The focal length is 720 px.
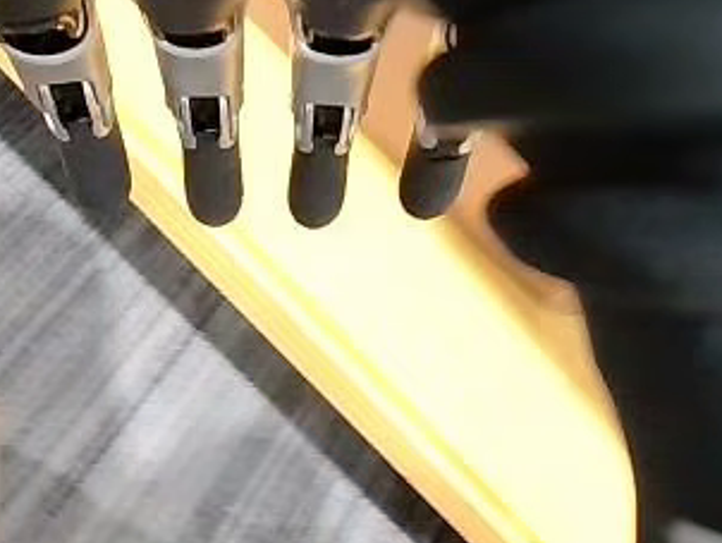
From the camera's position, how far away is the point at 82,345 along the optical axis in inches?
21.01

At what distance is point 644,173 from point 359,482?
0.636 metres

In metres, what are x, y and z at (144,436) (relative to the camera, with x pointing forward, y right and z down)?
(0.545, -0.169, 0.130)

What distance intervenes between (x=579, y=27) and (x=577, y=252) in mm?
17

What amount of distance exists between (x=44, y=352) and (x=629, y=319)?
52.4cm

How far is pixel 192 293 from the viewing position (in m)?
0.601

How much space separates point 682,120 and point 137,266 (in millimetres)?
564

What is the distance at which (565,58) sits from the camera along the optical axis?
5.3 cm

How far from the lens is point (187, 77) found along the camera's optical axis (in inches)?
5.06

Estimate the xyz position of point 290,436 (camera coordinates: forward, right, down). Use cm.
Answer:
(62.6, -6.1, 14.6)

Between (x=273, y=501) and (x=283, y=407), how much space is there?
8.1 centimetres

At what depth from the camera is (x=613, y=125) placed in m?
0.055

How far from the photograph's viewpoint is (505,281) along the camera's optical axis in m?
0.570

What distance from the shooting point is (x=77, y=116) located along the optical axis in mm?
131

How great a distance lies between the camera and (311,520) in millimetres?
620

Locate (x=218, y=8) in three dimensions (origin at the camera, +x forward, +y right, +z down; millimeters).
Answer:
(102, -20, -37)

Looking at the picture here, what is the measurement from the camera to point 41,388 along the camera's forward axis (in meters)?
0.507
